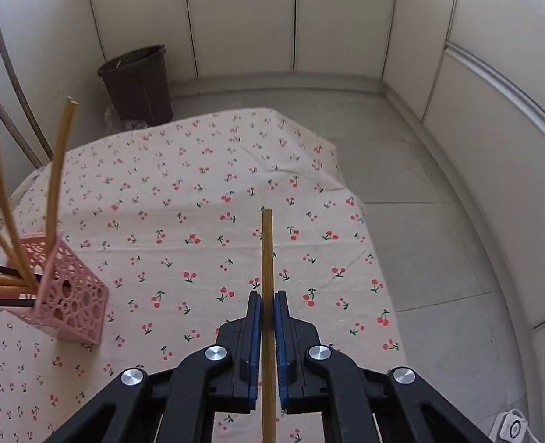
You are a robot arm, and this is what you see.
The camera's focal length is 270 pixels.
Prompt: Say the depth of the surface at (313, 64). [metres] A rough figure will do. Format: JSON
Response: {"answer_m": 0.99}

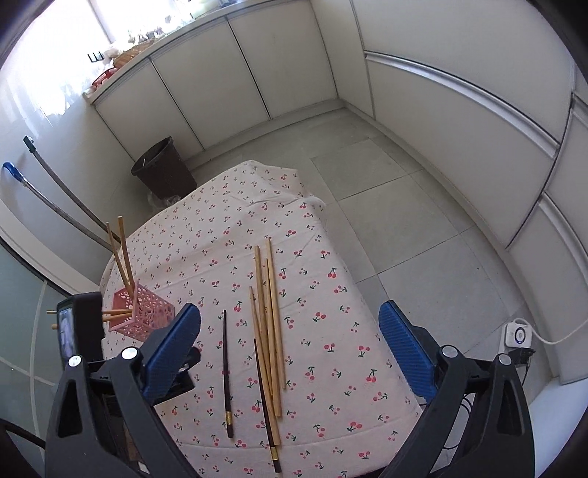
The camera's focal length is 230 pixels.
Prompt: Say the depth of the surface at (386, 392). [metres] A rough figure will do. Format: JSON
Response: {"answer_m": 0.20}

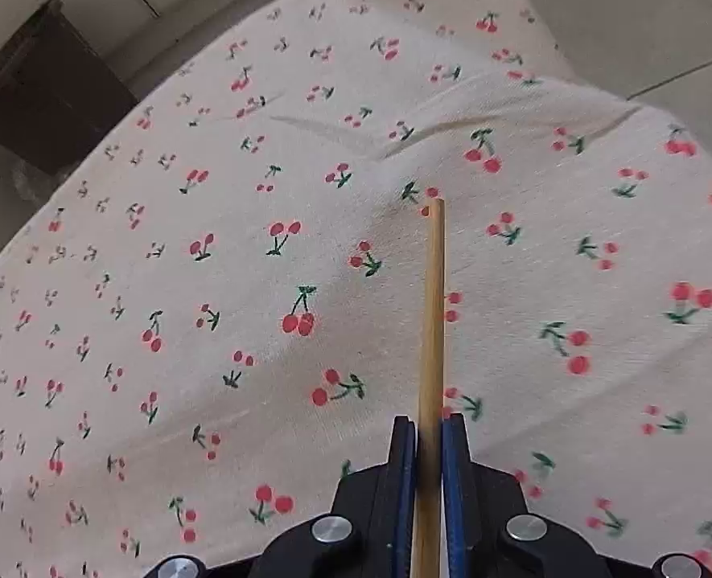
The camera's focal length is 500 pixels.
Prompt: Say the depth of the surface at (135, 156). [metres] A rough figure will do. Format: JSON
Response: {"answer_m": 0.23}

